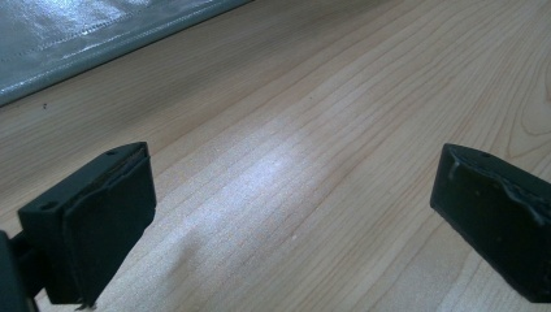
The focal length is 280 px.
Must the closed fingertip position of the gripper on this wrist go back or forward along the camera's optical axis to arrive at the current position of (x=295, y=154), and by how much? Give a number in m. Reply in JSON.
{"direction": "forward", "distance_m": 0.044}

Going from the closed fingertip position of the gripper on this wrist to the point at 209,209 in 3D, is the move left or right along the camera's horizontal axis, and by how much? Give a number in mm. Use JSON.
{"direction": "left", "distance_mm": 41}

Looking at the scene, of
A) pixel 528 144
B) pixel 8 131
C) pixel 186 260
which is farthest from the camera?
pixel 528 144

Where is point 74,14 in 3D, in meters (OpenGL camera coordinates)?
(-0.135, 0.095, -0.187)

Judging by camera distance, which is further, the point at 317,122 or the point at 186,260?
the point at 317,122

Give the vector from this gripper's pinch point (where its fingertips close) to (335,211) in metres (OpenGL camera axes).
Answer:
(0.020, -0.026, -0.030)

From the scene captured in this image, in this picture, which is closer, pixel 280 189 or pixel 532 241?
pixel 532 241

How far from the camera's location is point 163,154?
14.7 centimetres

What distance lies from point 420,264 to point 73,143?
0.600ft

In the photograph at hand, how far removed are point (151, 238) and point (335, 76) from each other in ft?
0.480

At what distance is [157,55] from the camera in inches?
7.12

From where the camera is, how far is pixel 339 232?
137 mm

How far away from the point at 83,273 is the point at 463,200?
0.309ft

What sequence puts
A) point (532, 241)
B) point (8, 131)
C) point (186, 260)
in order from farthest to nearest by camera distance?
point (8, 131)
point (186, 260)
point (532, 241)

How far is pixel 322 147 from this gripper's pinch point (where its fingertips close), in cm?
5.1

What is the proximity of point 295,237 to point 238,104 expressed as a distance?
0.274 ft

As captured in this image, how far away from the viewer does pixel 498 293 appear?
130mm

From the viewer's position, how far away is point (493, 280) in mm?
133

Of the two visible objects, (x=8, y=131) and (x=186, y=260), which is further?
(x=8, y=131)

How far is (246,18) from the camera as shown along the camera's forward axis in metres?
0.207

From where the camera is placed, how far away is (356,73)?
0.629 feet

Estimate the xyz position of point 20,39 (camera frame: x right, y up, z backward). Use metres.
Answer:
(-0.156, 0.071, -0.172)

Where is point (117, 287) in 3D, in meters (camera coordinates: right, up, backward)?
(-0.065, -0.054, -0.115)

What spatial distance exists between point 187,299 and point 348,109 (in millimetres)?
134

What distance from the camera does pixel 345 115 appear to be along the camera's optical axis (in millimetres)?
173

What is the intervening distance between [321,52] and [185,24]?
0.318 feet

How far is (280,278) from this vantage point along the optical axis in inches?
4.87
